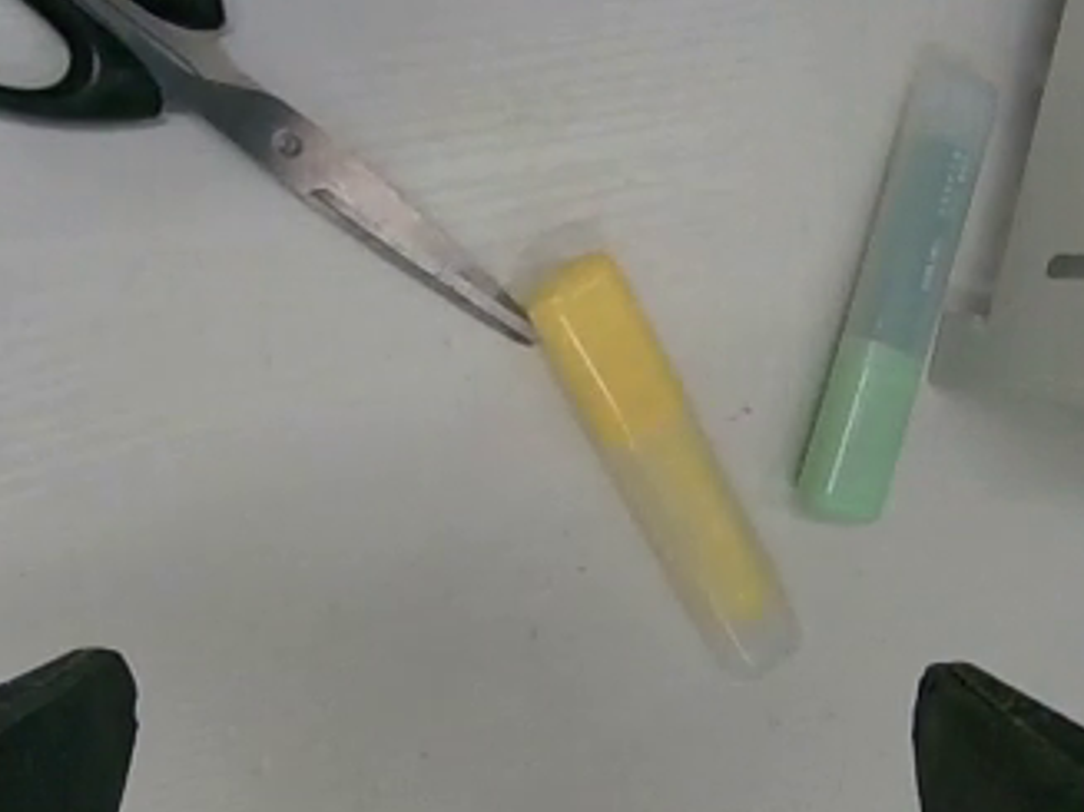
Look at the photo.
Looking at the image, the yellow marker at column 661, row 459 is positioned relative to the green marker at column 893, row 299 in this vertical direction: down.
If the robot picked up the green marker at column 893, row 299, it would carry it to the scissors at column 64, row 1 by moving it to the left in the frame.
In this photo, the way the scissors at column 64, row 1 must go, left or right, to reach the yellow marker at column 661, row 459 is right.
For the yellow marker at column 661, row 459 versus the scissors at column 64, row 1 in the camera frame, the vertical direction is down.
